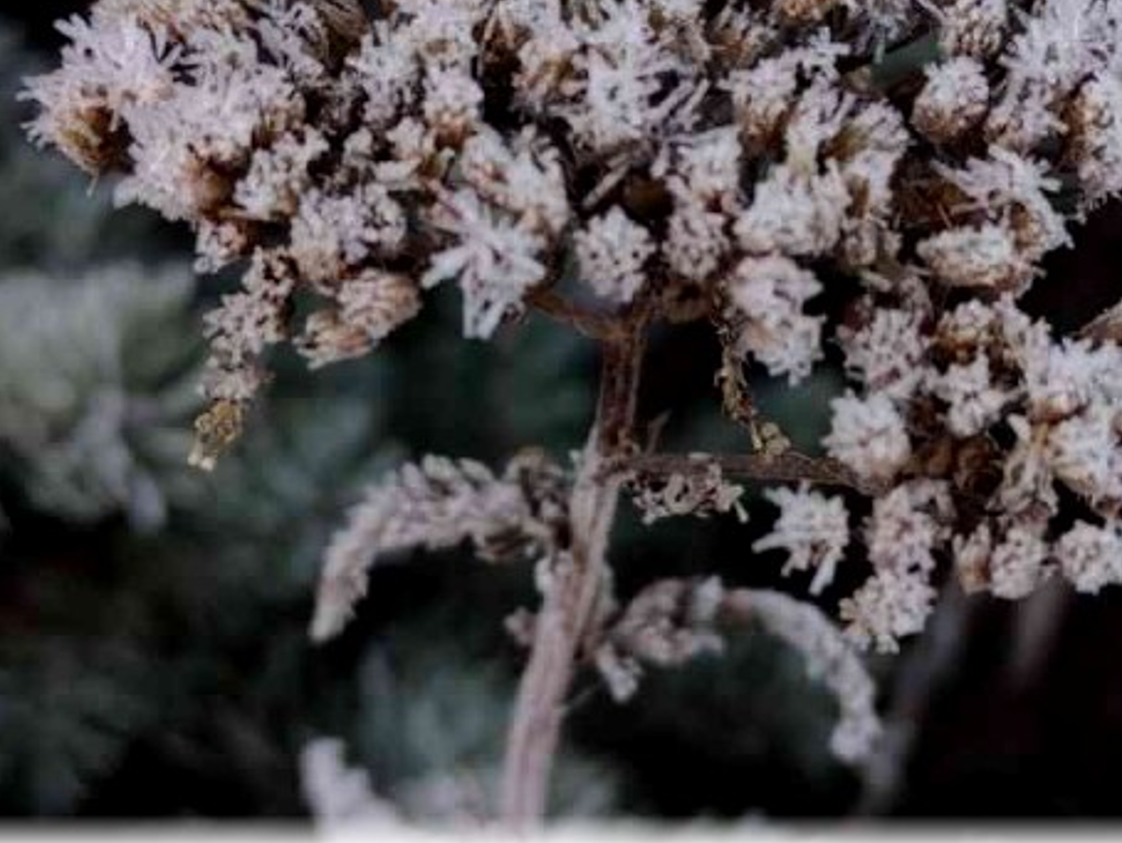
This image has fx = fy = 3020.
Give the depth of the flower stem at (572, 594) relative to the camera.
Roughly 17.2 centimeters.
